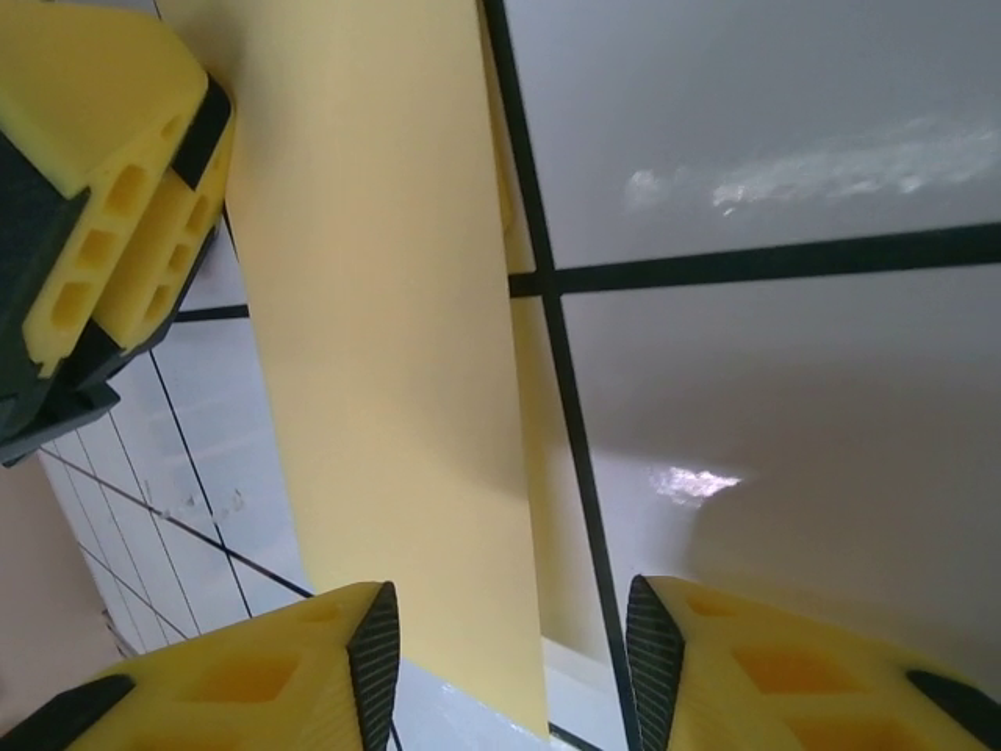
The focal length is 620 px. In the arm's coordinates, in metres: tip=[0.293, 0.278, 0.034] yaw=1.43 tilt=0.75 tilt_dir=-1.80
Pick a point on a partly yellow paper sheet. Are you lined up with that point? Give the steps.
Partly yellow paper sheet: pixel (366, 215)
Going straight down, the gripper lands at: (597, 541)
Gap right in the image ≈ -0.053 m
Gap up in the image ≈ 0.052 m
Image right, in the arm's axes = (cos(yaw), sin(yaw)) = (cos(1.43), sin(1.43)) = (0.140, 0.990)
Image up, in the arm's axes = (-sin(yaw), cos(yaw)) = (-0.990, 0.140)
Move = gap right · image right + gap up · image up = -0.053 · (0.140, 0.990) + 0.052 · (-0.990, 0.140) = (-0.059, -0.045) m
Target = tip + move = (0.293, 0.278) + (-0.059, -0.045) = (0.234, 0.233) m
Distance to move = √((-0.059)² + (-0.045)²) = 0.074 m
Lined up (within 0.02 m)? 0.074 ≥ 0.02, so no
